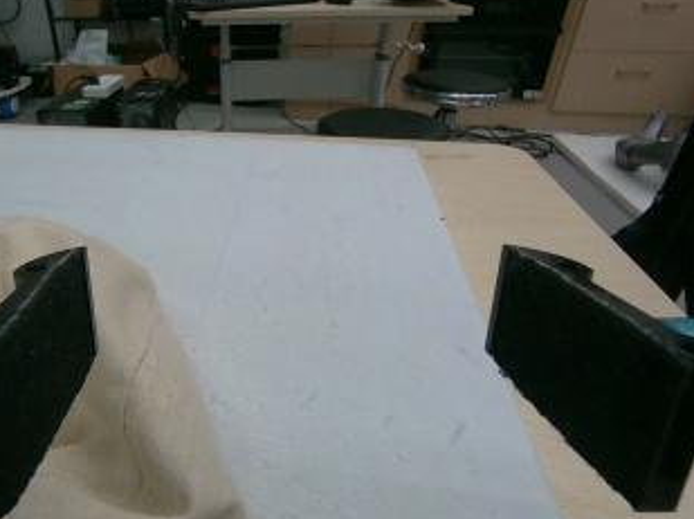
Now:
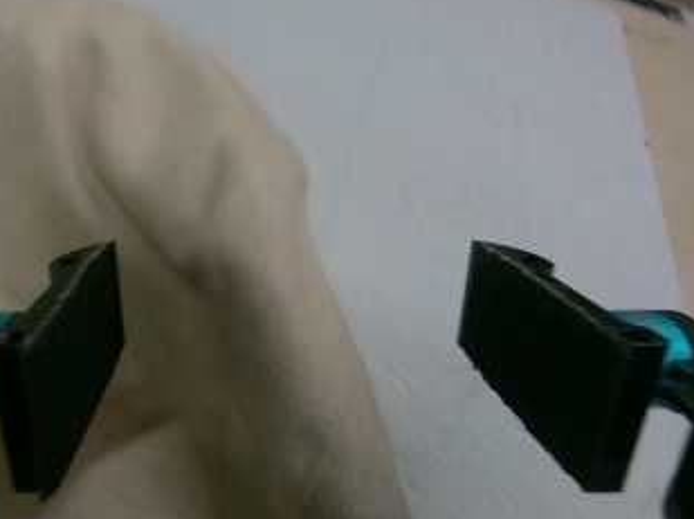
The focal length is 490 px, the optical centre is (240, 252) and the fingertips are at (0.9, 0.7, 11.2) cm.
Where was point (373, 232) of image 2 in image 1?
[232, 319]
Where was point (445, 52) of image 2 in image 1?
[283, 202]
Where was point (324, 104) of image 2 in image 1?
[193, 254]
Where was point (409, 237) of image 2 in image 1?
[259, 316]
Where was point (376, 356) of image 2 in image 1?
[235, 391]
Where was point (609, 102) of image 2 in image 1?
[410, 201]
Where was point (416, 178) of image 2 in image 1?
[263, 280]
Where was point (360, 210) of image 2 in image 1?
[222, 309]
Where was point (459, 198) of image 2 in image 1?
[296, 284]
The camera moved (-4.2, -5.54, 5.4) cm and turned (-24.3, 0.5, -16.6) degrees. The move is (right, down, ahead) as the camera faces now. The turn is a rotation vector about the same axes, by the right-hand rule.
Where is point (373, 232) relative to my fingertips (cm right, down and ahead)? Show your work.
In image 1: (232, 319)
Lens distortion: small
Without the rotation = (232, 319) rotated by (24.3, -0.5, 16.6) degrees = (239, 104)
Shift in x = 239 - 373 = -134 px
Pixels from centre = 239 - 240 = -1 px
Depth = (focal length * move right - pixels from centre * move ahead) / shift = (490 * (-4.2) - (-1) * 5.4) / (-134) = (-2058 - (-5.4)) / (-134) = -2052.6 / (-134) = 15.3 cm
Right of the camera = (x - centre x) * depth / focal length = (373 - 240) * 15.3 / 490 = 4.2 cm
Down from the camera = (y - centre y) * depth / focal length = (232 - 252) * 15.3 / 490 = -0.6 cm
Offset = (right, down, depth) - fingertips = (4.2, -0.6, 15.3) - (0.9, 0.7, 11.2) = (3.3, -1.3, 4.1) cm
Between the fingers? no
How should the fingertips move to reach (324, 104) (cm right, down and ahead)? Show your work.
In image 1: (193, 254)
Lens distortion: small
Without the rotation = (193, 254) rotated by (24.3, -0.5, 16.6) degrees = (218, 20)
Shift in x = 218 - 324 = -106 px
Pixels from centre = 218 - 240 = -22 px
Depth = (focal length * move right - pixels from centre * move ahead) / shift = (490 * (-4.2) - (-22) * 5.4) / (-106) = (-2058 - (-118.8)) / (-106) = -1939.2 / (-106) = 18.3 cm
Right of the camera = (x - centre x) * depth / focal length = (324 - 240) * 18.3 / 490 = 3.1 cm
Down from the camera = (y - centre y) * depth / focal length = (104 - 252) * 18.3 / 490 = -5.5 cm
Offset = (right, down, depth) - fingertips = (3.1, -5.5, 18.3) - (0.9, 0.7, 11.2) = (2.2, -6.2, 7.1) cm
Between the fingers? no
